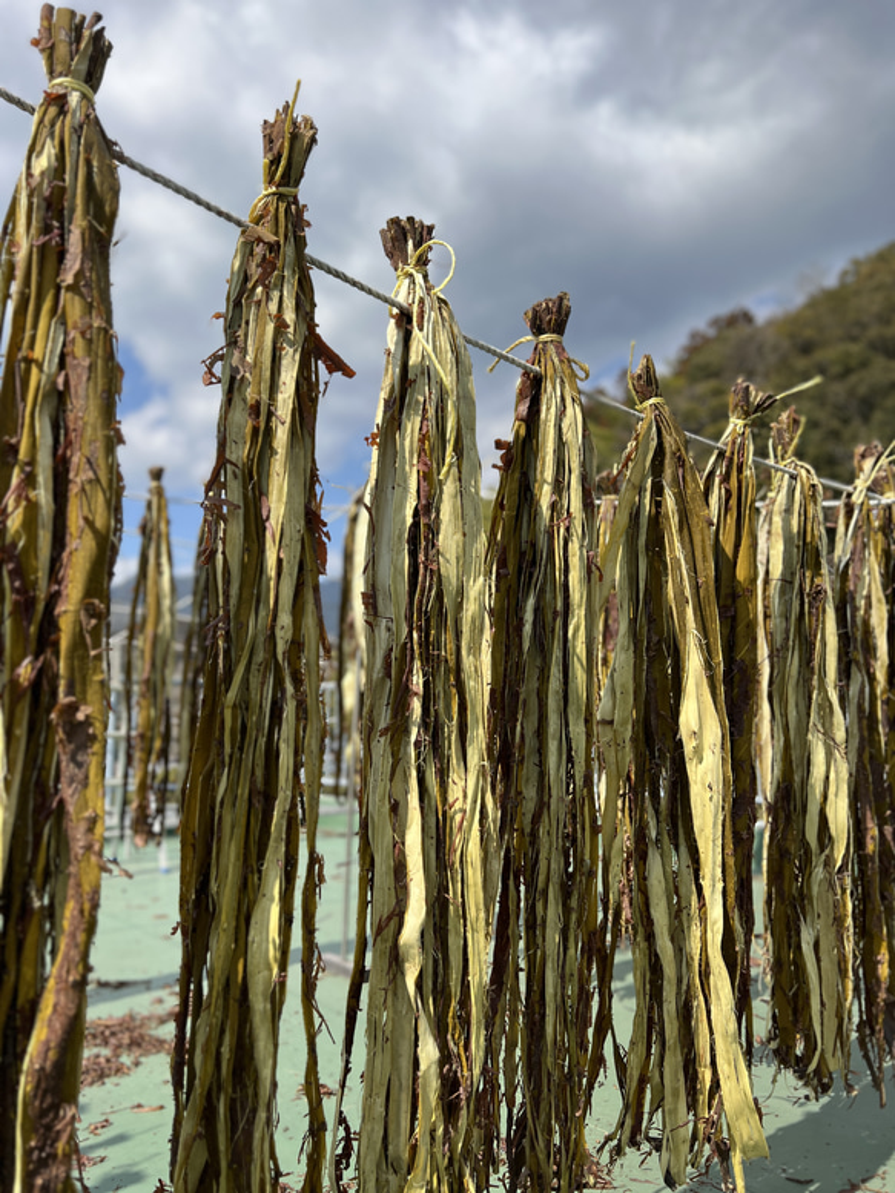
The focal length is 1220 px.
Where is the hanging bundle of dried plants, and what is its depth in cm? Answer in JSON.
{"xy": [805, 780], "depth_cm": 197.1}
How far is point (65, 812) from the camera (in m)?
1.176
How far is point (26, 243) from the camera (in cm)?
121.9
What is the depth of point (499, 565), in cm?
167.4
